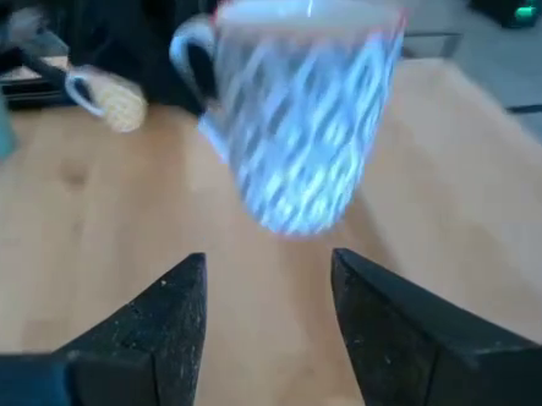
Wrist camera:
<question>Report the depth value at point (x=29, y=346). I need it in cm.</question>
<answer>36.6 centimetres</answer>
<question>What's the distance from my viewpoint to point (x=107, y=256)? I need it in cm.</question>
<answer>44.9 centimetres</answer>
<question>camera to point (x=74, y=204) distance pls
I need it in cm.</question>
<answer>50.1 centimetres</answer>
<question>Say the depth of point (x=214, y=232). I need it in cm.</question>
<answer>48.8 centimetres</answer>
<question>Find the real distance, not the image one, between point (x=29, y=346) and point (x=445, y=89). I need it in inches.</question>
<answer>20.4 inches</answer>
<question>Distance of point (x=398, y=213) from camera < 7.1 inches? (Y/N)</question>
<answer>N</answer>
